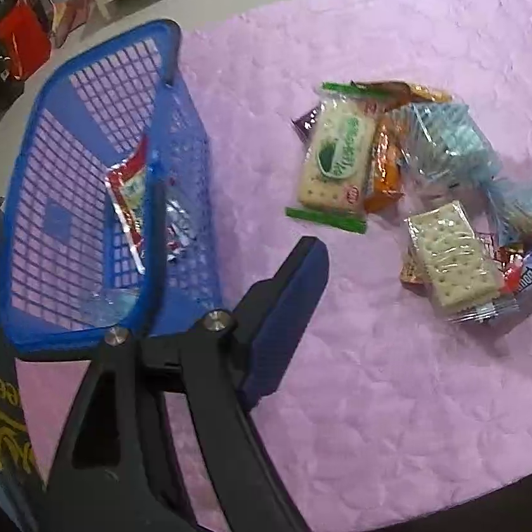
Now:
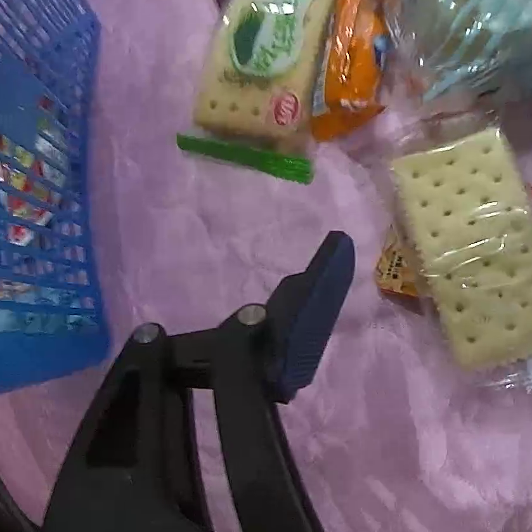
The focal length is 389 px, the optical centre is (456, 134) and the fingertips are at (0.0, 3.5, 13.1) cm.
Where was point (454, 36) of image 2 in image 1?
[435, 158]
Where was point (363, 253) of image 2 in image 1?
[394, 266]
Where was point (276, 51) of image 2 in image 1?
[345, 165]
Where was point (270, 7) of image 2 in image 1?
[338, 141]
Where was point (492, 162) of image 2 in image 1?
[455, 217]
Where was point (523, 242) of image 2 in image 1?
[470, 250]
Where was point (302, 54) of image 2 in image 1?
[359, 167]
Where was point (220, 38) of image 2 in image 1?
[311, 157]
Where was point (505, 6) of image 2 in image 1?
[460, 142]
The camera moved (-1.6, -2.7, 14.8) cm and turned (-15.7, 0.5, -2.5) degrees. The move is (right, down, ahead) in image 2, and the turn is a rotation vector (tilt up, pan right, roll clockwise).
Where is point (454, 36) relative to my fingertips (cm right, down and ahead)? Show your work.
Match in image 1: (435, 158)
Lens distortion: small
Without the rotation = (435, 158) rotated by (15.7, -0.5, 2.5) degrees = (432, 49)
Shift in x = 432 − 454 = -22 px
Pixels from centre = 432 − 456 = -24 px
Depth = (focal length × move right − pixels from centre × move ahead) / shift = (389 × (-1.6) − (-24) × 14.8) / (-22) = (-622.4 − (-355.2)) / (-22) = -267.2 / (-22) = 12.1 cm
Right of the camera = (x − centre x) × depth / focal length = (454 − 456) × 12.1 / 389 = -0.1 cm
Down from the camera = (y − centre y) × depth / focal length = (36 − 134) × 12.1 / 389 = -3.0 cm
Offset = (right, down, depth) − fingertips = (-0.1, -3.0, 12.1) − (0.0, 3.5, 13.1) = (-0.1, -6.5, -1.0) cm
Would closing now pinch that exact spot? no
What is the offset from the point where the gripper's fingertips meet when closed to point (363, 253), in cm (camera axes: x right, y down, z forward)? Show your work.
Match in image 1: (394, 266)
Lens distortion: small
Without the rotation = (394, 266) rotated by (15.7, -0.5, 2.5) degrees = (391, 152)
Shift in y = 152 − 253 = -101 px
Pixels from centre = 152 − 134 = 18 px
Depth = (focal length × move down − pixels from centre × move ahead) / shift = (389 × (-2.7) − 18 × 14.8) / (-101) = (-1050.3 − 266.4) / (-101) = -1316.7 / (-101) = 13.0 cm
Right of the camera ≈ -3.3 cm
Down from the camera ≈ 4.2 cm
Offset = (right, down, depth) − fingertips = (-3.3, 4.2, 13.0) − (0.0, 3.5, 13.1) = (-3.3, 0.7, -0.1) cm
Would closing now pinch that exact spot? maybe
